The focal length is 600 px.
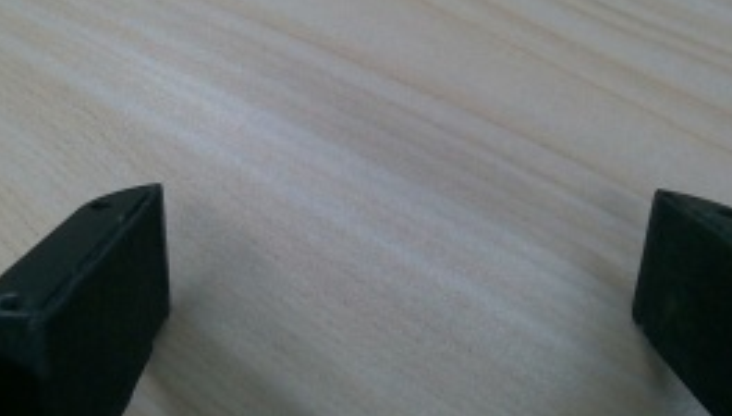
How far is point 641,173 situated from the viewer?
0.385 ft

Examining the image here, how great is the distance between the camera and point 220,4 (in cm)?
13.2

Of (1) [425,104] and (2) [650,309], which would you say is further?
(1) [425,104]

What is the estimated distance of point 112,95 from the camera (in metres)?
0.120

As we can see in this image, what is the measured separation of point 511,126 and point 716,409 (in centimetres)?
6.1

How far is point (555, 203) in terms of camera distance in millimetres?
114

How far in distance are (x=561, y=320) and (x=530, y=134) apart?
0.122 ft

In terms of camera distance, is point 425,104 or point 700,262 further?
point 425,104

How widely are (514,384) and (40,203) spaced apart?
9.0 cm

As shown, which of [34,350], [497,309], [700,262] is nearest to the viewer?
[34,350]

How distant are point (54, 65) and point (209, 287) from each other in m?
0.061

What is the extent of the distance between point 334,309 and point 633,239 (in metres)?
0.056

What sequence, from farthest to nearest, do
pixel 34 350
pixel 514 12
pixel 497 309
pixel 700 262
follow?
pixel 514 12 > pixel 497 309 > pixel 700 262 > pixel 34 350

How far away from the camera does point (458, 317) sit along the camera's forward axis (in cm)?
10.4

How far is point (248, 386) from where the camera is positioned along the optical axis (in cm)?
9.7

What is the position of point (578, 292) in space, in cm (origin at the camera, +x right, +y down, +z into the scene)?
(3.7, 1.5, 10.7)

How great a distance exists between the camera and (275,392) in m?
0.097

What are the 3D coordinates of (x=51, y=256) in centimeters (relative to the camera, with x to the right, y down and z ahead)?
(-3.4, 0.5, 6.4)

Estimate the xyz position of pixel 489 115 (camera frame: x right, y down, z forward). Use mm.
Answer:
(25, -19, 122)

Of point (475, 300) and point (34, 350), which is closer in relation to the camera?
point (34, 350)

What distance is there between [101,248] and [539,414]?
0.070 metres

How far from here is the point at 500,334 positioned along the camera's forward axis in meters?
0.103

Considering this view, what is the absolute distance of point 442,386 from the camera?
0.324ft
